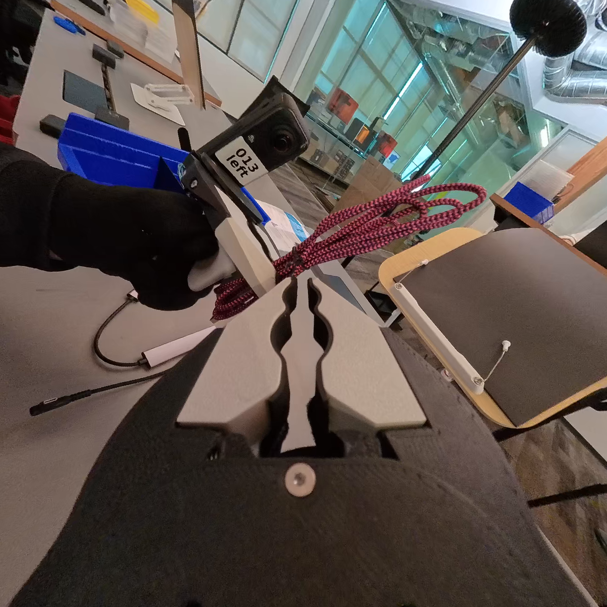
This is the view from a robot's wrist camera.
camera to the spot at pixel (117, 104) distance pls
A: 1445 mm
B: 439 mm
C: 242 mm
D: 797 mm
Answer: D: 797 mm
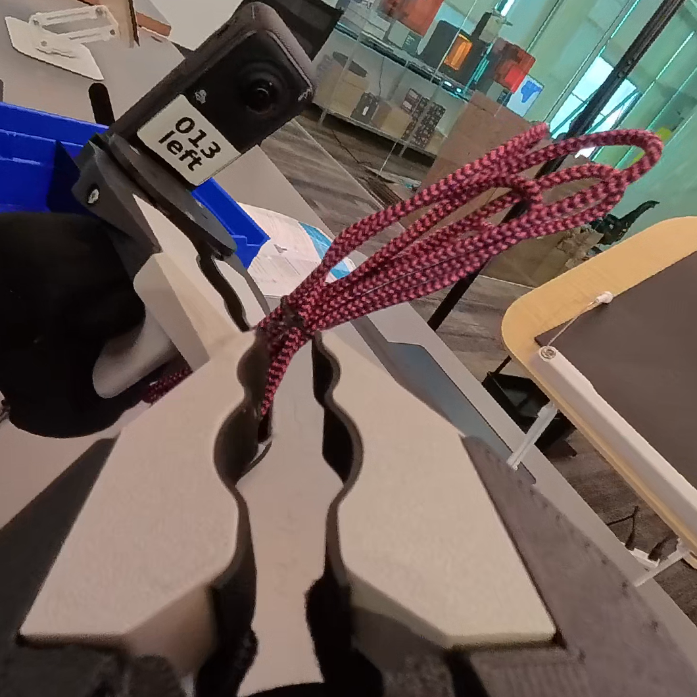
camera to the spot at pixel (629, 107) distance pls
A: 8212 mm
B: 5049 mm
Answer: B: 5049 mm
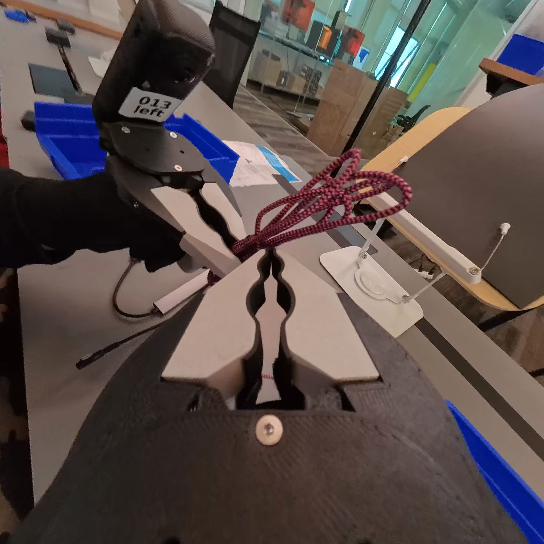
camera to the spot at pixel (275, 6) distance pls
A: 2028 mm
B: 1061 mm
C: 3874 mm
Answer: C: 3874 mm
